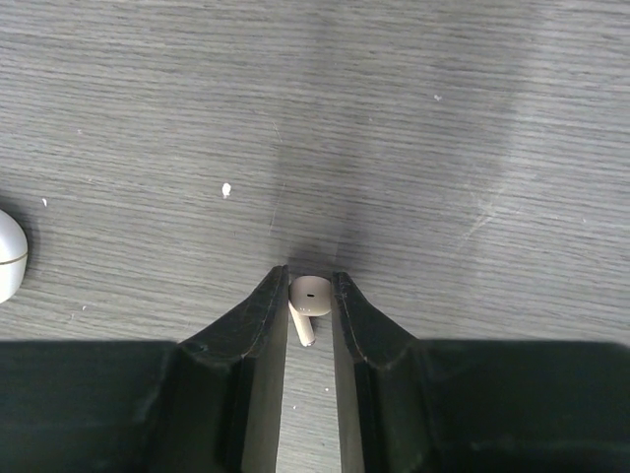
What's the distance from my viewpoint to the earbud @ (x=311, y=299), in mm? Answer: 144mm
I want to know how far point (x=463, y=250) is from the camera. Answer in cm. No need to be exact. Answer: 14cm
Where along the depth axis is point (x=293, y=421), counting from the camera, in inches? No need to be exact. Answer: 7in
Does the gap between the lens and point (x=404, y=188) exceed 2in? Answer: yes
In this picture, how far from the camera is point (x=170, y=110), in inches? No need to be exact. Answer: 5in
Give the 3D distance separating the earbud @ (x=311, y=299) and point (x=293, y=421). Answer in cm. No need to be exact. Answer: 7cm
